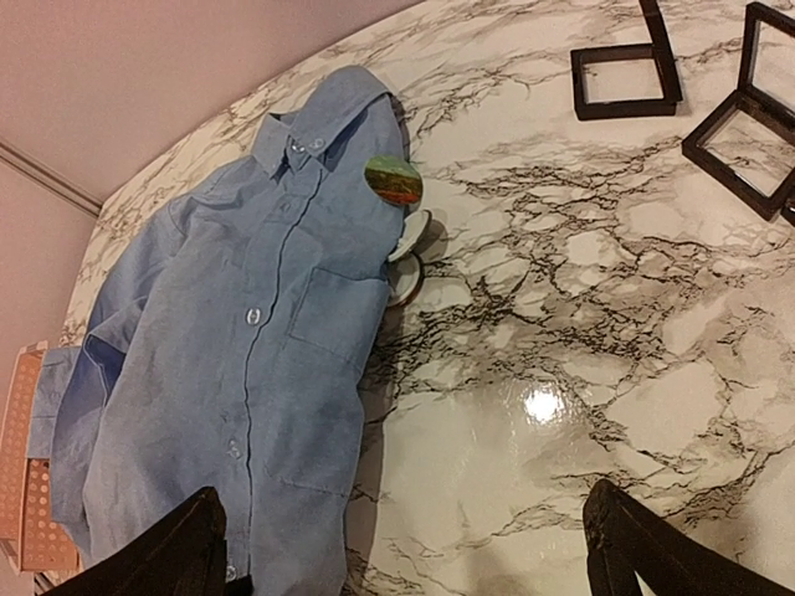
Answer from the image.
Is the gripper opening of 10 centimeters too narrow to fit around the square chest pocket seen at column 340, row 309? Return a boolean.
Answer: false
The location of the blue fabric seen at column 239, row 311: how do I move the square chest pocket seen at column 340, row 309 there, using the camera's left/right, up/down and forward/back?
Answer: left by 7.4 centimeters, down by 0.2 centimeters and forward by 3.1 centimeters
